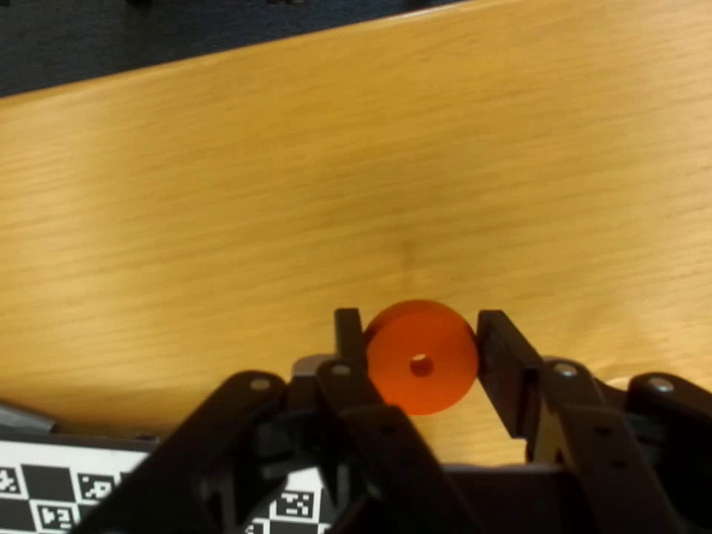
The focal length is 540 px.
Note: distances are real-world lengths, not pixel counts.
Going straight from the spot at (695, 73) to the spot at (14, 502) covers 30 cm.
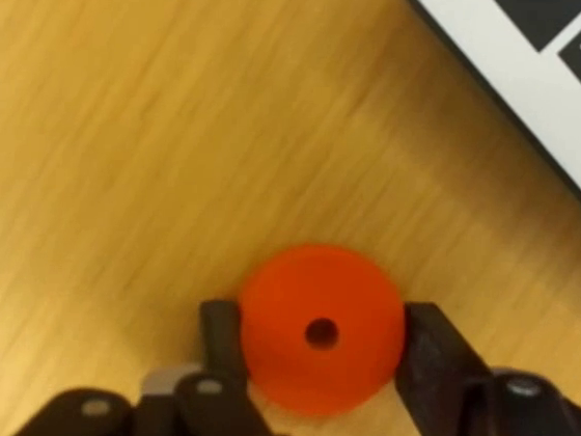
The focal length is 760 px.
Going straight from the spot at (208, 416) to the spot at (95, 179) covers 7 cm.
